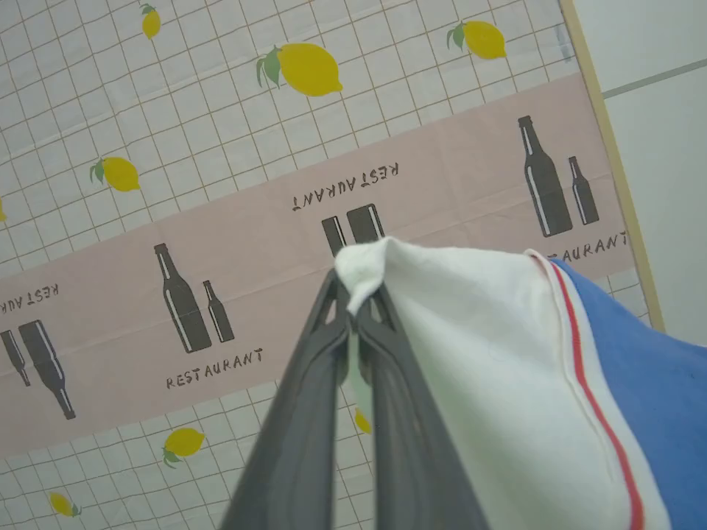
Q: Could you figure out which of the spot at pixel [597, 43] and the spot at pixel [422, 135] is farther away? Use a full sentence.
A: Of the spot at pixel [597, 43] and the spot at pixel [422, 135], the one farther from the camera is the spot at pixel [597, 43].
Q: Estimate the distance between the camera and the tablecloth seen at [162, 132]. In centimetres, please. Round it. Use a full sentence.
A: Looking through the camera, the tablecloth seen at [162, 132] is about 54 centimeters away.
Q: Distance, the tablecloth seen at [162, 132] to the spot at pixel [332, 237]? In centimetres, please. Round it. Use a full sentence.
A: Measured point to point, the tablecloth seen at [162, 132] and the spot at pixel [332, 237] are 32 centimeters apart.
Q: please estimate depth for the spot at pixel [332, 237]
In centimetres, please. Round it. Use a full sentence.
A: In camera coordinates, the spot at pixel [332, 237] has a depth of 56 centimeters.
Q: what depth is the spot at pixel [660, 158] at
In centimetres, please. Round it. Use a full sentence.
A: The scene depth at the spot at pixel [660, 158] is 69 centimeters.
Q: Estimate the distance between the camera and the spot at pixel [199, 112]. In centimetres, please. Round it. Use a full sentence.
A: By my estimate, the spot at pixel [199, 112] is 54 centimeters from the camera.
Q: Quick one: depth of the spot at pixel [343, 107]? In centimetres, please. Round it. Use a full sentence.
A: In camera coordinates, the spot at pixel [343, 107] has a depth of 54 centimeters.
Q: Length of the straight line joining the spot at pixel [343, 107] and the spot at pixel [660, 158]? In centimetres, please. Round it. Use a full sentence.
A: A string stretched from the spot at pixel [343, 107] to the spot at pixel [660, 158] would measure 63 centimeters.
